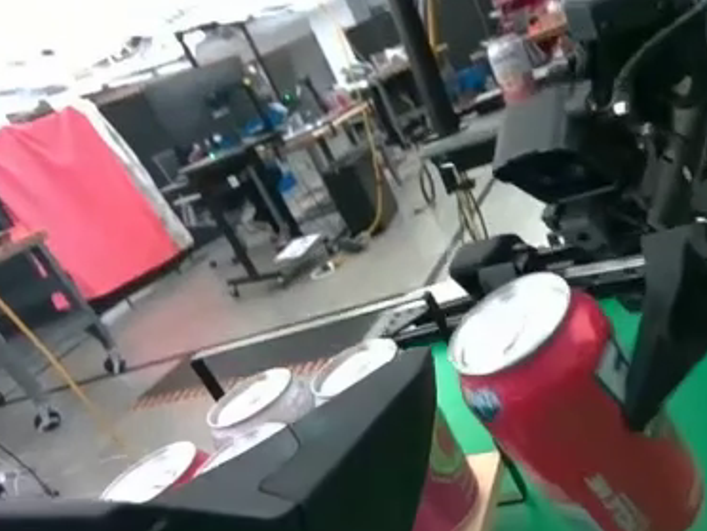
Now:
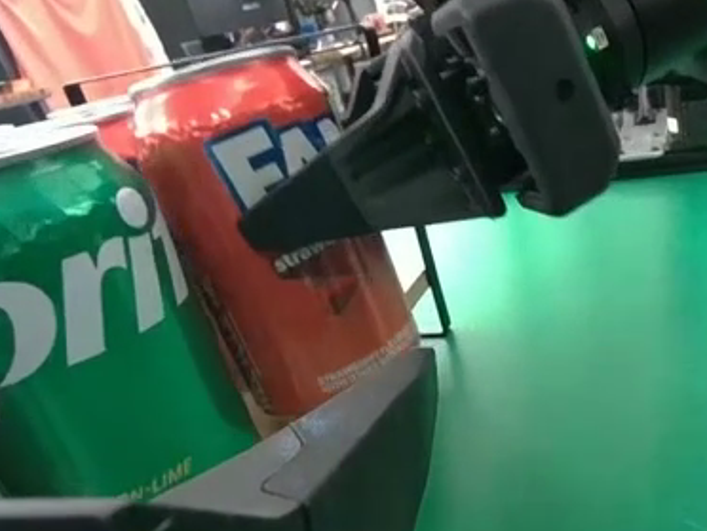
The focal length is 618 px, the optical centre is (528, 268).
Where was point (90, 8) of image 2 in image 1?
[65, 140]
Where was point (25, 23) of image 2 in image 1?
[7, 168]
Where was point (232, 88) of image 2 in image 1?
hidden
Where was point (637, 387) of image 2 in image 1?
hidden
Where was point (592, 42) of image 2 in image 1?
hidden
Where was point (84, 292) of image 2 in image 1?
out of view
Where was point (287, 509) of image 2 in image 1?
on the gripper
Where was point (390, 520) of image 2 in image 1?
on the gripper
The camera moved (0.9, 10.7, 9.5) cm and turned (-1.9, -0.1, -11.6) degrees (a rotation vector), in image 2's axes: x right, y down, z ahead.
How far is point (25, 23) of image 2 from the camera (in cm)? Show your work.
Match in image 1: (7, 168)
Lens distortion: too large to triangulate
Depth by eye: about 406.7 cm
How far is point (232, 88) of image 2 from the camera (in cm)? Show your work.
Match in image 1: hidden, so can't triangulate
Depth by eye: about 18.8 cm
